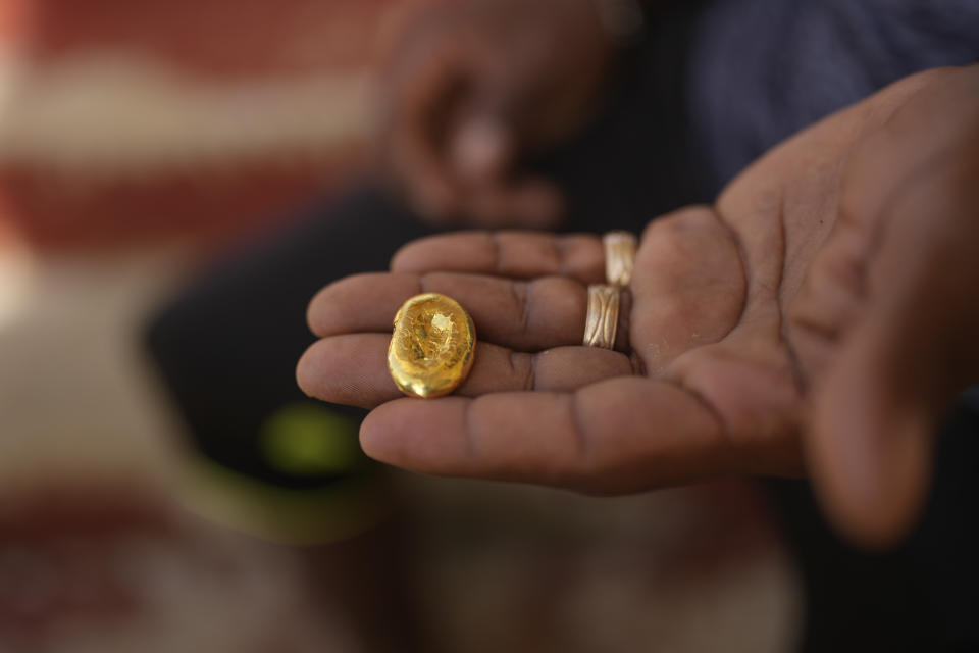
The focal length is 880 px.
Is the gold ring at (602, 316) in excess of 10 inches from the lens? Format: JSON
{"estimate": false}
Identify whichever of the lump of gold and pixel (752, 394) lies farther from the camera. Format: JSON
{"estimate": "lump of gold"}
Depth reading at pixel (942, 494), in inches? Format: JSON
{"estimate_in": 10.2}
